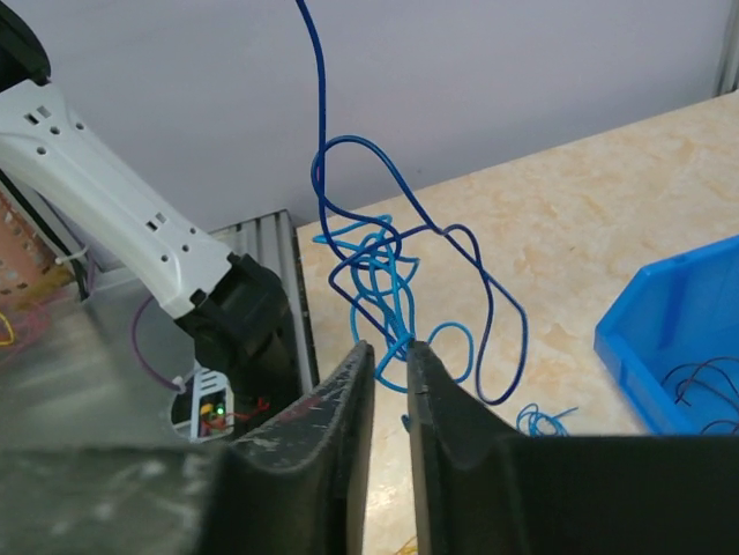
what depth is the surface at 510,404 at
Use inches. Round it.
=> Roughly 18 in.
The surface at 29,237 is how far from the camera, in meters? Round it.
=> About 0.71 m from the camera.
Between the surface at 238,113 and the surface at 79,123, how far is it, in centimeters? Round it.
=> I get 29 cm.
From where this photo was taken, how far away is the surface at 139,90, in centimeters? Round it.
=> Somewhere near 62 cm.
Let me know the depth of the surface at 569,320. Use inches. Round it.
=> Maybe 20 in.
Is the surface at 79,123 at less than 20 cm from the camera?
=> no
